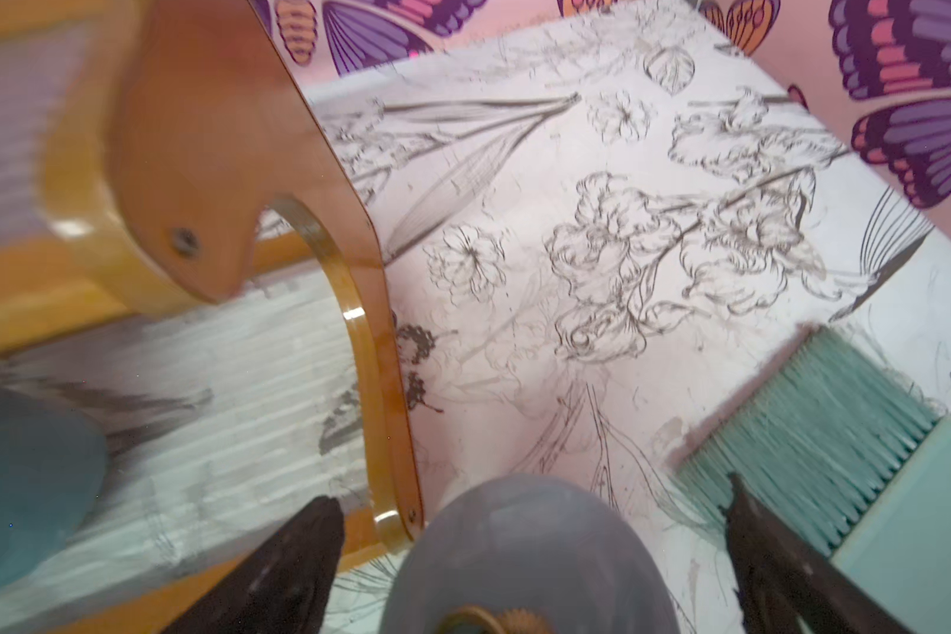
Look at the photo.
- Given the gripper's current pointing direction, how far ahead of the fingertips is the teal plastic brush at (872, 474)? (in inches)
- About 2.7 in
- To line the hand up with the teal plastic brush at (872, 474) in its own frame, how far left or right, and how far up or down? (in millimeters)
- 158 mm right and 65 mm down
